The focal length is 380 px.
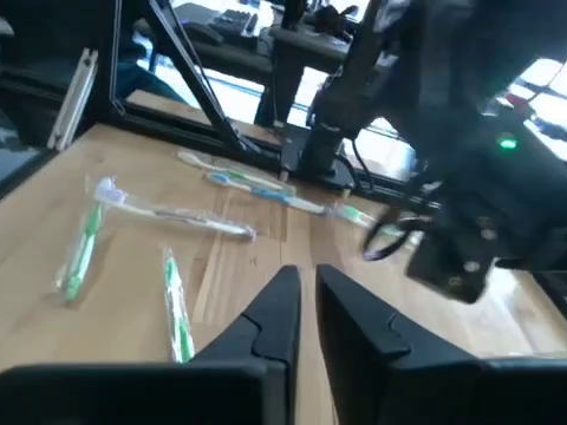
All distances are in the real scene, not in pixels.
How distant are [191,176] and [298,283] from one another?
0.484 m

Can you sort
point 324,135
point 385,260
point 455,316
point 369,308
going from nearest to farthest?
point 369,308, point 455,316, point 385,260, point 324,135

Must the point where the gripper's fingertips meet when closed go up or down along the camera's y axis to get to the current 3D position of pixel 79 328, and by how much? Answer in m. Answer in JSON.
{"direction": "down", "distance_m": 0.076}

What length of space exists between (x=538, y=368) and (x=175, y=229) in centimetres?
43.5

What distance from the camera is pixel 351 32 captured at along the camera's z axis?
109.3 cm

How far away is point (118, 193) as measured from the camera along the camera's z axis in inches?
16.75

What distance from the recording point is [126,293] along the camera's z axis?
34.9 cm

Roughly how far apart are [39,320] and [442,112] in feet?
1.090

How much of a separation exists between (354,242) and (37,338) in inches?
15.25

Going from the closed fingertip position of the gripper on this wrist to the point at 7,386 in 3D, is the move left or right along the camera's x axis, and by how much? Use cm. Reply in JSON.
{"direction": "left", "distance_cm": 3.3}

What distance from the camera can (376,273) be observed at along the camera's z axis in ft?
1.623

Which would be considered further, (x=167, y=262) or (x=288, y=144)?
(x=288, y=144)

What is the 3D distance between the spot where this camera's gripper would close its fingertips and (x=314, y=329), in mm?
293

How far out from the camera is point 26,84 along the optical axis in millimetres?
589

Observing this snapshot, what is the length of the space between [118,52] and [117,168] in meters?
0.184

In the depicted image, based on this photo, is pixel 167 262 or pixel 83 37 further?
pixel 83 37

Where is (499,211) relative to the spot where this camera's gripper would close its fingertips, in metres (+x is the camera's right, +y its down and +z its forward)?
(0.114, -0.019, 0.110)

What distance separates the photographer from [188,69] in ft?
1.825

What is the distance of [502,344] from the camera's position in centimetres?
45.6

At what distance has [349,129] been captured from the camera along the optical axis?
603 mm

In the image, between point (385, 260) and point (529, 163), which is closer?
point (529, 163)

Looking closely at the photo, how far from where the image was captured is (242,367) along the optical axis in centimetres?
3.5

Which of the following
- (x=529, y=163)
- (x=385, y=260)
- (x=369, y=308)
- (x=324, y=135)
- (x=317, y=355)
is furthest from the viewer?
(x=324, y=135)

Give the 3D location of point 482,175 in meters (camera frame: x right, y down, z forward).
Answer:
(0.116, -0.022, 0.224)

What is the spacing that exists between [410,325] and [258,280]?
356 millimetres

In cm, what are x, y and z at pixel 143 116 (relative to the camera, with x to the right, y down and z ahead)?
(-23.2, -15.9, 62.7)

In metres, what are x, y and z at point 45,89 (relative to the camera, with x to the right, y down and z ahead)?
(-0.377, -0.195, 0.592)
